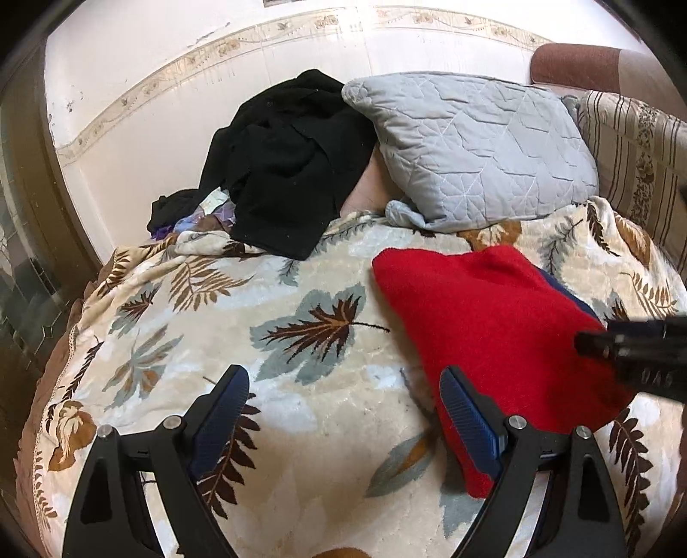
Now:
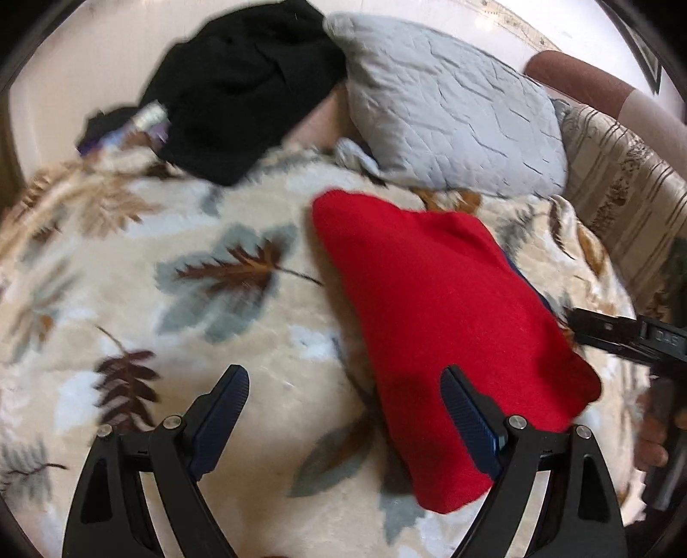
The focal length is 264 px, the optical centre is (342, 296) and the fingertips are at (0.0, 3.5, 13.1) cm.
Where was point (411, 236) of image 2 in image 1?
[456, 278]
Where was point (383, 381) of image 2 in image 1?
[437, 399]
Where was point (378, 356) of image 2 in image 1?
[433, 380]
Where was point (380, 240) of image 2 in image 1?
[430, 286]
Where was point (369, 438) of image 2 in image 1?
[432, 447]
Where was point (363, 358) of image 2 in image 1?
[425, 384]
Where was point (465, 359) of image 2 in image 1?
[502, 374]
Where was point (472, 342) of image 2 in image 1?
[508, 360]
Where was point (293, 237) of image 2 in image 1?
[361, 294]
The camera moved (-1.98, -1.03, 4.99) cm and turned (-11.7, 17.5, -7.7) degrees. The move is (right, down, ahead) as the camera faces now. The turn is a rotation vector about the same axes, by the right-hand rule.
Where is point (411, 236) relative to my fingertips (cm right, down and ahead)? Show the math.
Match in image 1: (456, 278)
Lens distortion: too large to triangulate
Estimated depth ≈ 21.2 cm
Right of the camera ≈ 5.8 cm
Down from the camera ≈ -5.0 cm
Offset = (right, down, depth) - fingertips = (5.8, -5.0, 21.2) - (0.0, 3.5, 13.1) = (5.8, -8.5, 8.1) cm
Is that point where the fingertips would close? no
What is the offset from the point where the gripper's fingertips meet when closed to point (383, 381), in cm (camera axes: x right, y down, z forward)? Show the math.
Match in image 1: (437, 399)
Lens distortion: too large to triangulate
Estimated depth ≈ 15.4 cm
Right of the camera ≈ 2.5 cm
Down from the camera ≈ 5.2 cm
Offset = (right, down, depth) - fingertips = (2.5, 5.2, 15.4) - (0.0, 3.5, 13.1) = (2.5, 1.7, 2.3) cm
Is that point where the fingertips would close? no
